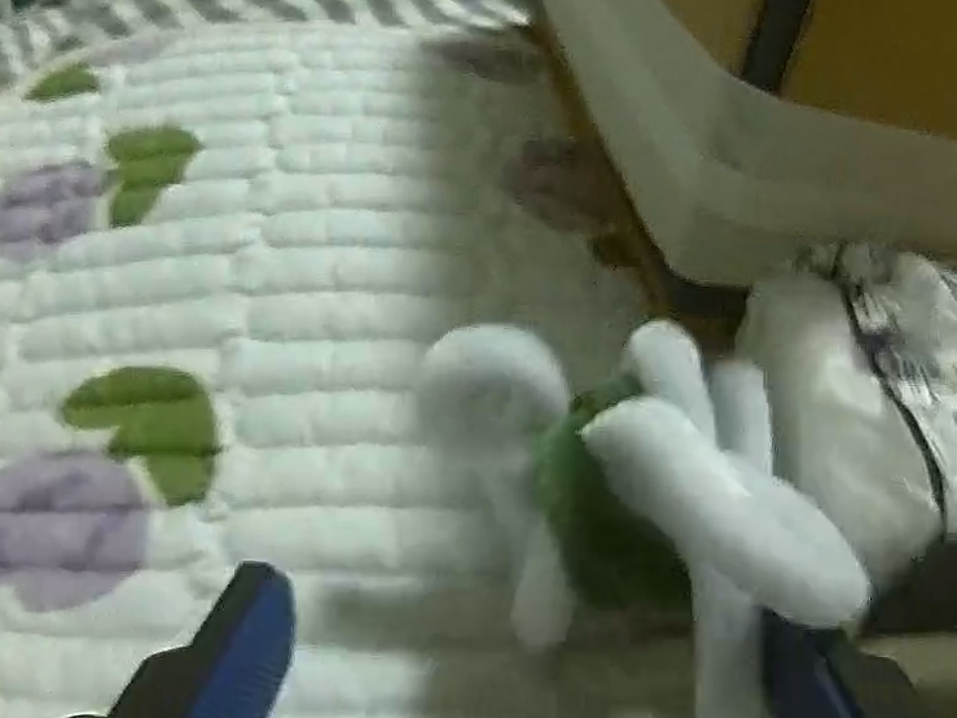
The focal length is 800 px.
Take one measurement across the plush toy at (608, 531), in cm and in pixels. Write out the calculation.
Real size ~ 4.8 cm
Edge pixels: (515, 581), (773, 444)
Size in pixels = sqrt((773 - 515)**2 + (581 - 444)**2) = 292 px
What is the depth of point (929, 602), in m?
0.107
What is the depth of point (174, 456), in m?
0.156
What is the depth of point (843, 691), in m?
0.081
